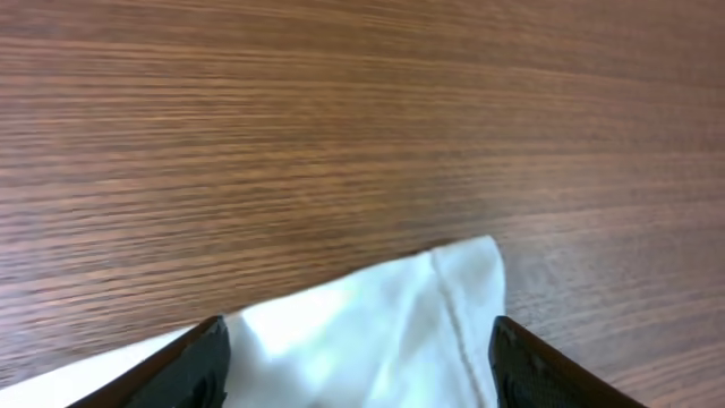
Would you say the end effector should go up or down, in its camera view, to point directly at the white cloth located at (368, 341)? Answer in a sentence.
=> Go down to aim at the white cloth.
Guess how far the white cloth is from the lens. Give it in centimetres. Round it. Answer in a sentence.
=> I'd estimate 12 centimetres.
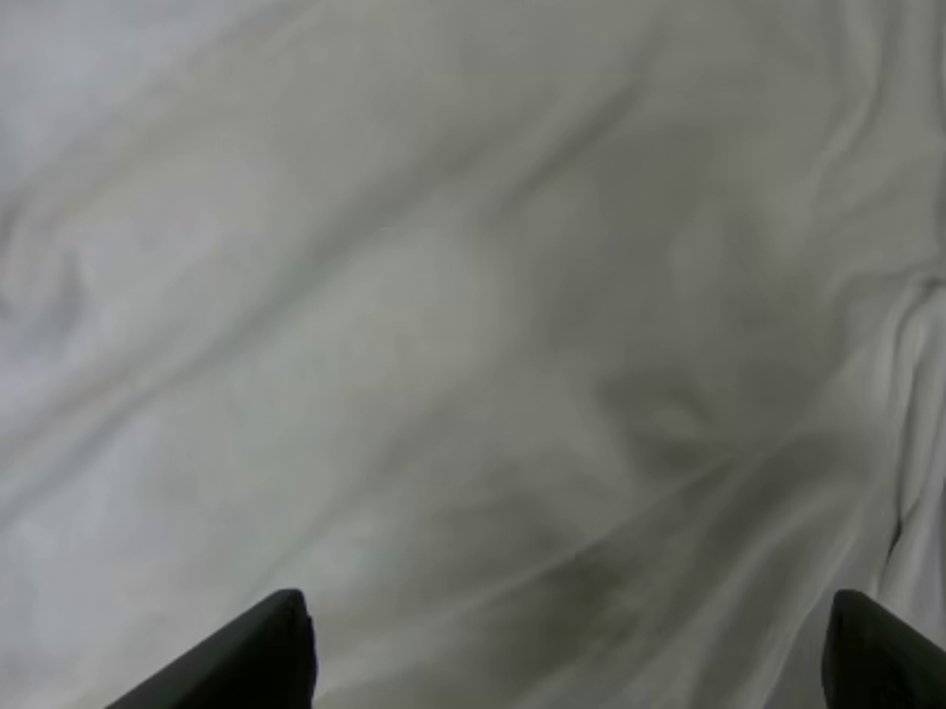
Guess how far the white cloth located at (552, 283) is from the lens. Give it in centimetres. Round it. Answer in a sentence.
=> I'd estimate 21 centimetres.
